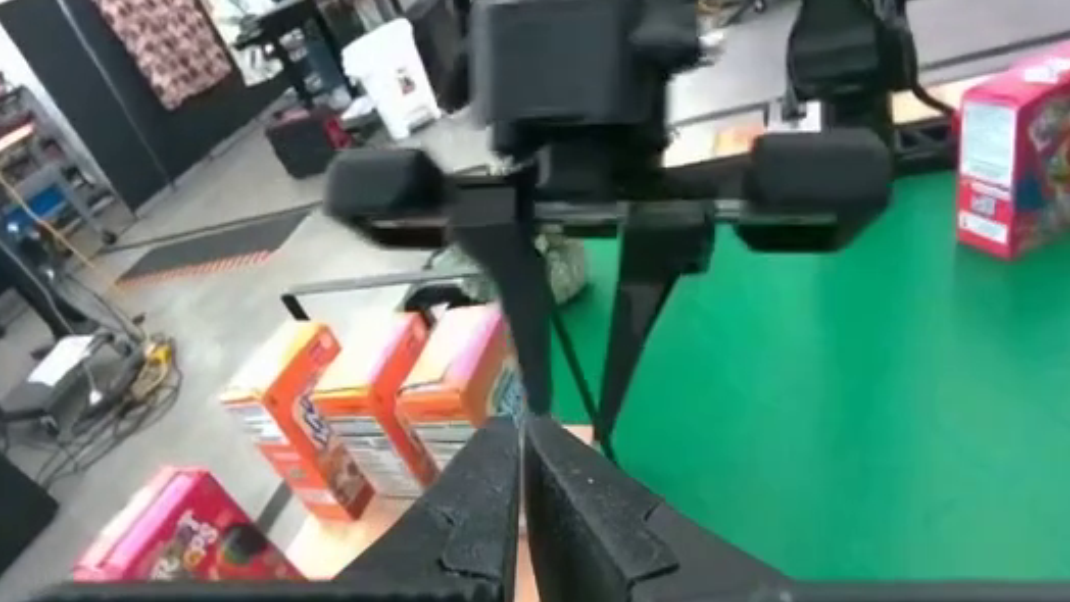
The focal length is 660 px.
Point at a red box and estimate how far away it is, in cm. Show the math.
Location: (1032, 160)
Edge pixels: (1031, 60), (1031, 247)
Apparent span = 247 − 60 = 187 px
Actual span ≈ 12.3 cm
Distance = focal length × actual span / apparent span = 660 × 12.3 / 187 = 43.4 cm
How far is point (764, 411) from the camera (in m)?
0.446
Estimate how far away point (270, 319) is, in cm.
289.6
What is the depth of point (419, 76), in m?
3.932
